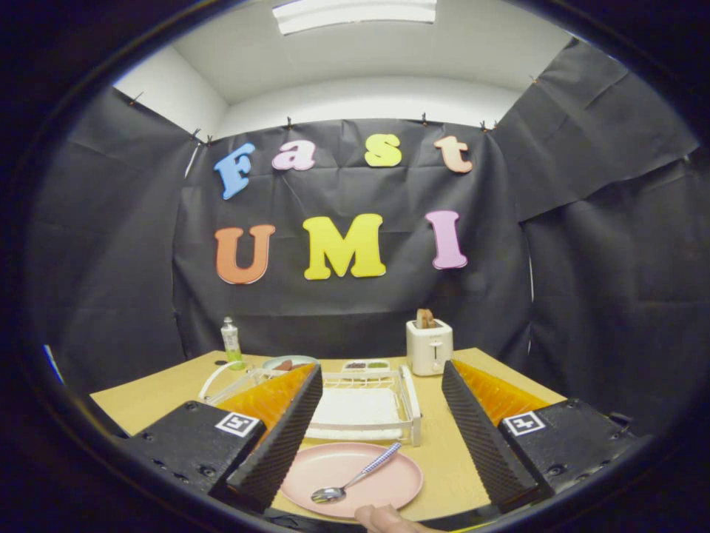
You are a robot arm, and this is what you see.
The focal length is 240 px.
<question>At which pixel can you see a white dish rack, and how far away, in mm? Answer in JSON.</question>
<answer>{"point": [411, 403], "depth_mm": 304}</answer>
<question>does the point at (390,229) sit further than 570 millimetres away from the lens
Answer in JSON.</question>
<answer>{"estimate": true}</answer>
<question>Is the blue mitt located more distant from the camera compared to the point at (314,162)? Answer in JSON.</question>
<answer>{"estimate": null}</answer>
